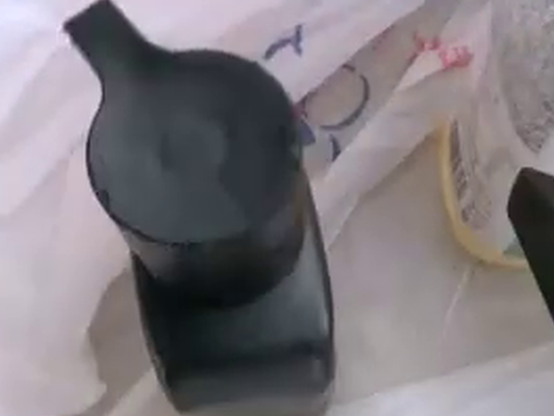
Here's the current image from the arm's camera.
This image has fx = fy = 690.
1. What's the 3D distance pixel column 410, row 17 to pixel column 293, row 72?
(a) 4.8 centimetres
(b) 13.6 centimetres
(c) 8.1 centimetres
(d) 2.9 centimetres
a
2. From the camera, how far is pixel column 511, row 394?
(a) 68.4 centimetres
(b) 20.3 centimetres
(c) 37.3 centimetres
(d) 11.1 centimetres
b
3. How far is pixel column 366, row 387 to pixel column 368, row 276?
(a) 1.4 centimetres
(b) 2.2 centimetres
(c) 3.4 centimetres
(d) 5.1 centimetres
c
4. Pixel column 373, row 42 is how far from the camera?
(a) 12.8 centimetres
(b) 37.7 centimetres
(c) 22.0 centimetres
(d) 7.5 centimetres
c
